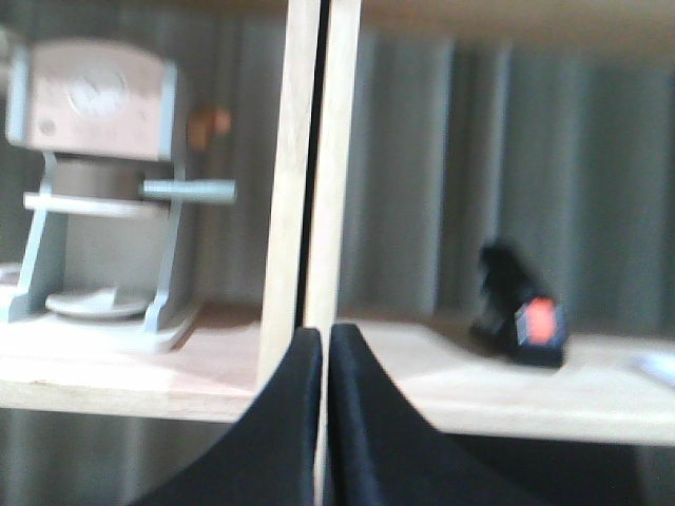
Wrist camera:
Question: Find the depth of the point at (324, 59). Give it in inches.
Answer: 10.5 inches

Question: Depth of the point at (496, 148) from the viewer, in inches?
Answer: 26.8 inches

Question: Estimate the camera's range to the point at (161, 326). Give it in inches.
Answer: 15.9 inches

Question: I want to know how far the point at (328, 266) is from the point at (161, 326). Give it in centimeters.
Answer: 19.7 centimeters

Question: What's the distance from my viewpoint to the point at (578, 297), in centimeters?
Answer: 71.2 centimeters

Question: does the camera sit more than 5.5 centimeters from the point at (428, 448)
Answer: yes

